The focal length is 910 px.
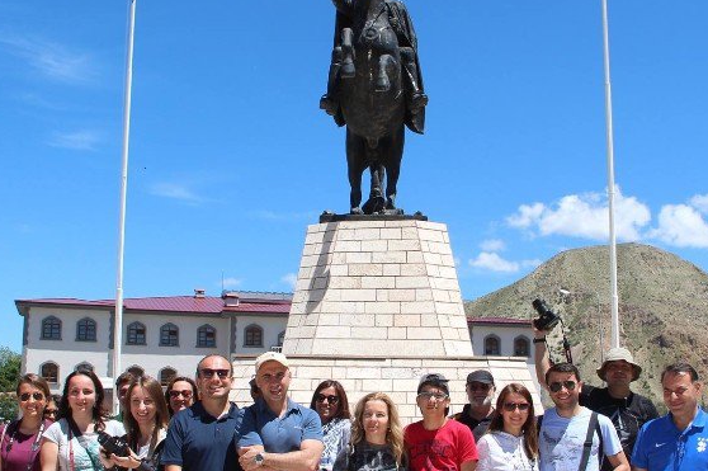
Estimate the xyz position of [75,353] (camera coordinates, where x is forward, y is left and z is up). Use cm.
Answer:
(4953, 1523, -647)

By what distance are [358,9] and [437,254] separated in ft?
12.0

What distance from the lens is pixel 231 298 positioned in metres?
52.4

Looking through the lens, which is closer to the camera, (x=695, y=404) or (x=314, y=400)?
(x=695, y=404)

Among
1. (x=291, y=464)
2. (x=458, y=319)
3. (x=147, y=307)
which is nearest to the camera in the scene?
(x=291, y=464)

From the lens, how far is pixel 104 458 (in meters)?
5.24

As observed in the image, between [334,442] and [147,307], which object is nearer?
[334,442]

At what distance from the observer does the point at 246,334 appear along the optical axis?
50.7 m

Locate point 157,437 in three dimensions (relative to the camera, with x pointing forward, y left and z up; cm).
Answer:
(542, 118, -121)

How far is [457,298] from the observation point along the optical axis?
12798 mm

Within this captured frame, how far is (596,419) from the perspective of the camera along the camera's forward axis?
525cm

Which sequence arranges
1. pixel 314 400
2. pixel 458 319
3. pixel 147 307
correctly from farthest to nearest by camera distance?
pixel 147 307, pixel 458 319, pixel 314 400

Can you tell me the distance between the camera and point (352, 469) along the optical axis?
5.05 meters

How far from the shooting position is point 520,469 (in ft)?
17.0

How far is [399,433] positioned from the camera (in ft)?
16.6

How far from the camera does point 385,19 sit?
13119 millimetres

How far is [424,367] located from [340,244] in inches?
97.9

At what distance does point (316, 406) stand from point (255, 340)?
148 feet

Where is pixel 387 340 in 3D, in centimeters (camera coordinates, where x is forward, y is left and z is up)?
(1224, -46, -143)

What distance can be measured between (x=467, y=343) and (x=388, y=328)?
1145 millimetres

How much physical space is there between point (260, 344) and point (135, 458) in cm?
4555

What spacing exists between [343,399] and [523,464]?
1320mm

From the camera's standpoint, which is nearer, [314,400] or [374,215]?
[314,400]
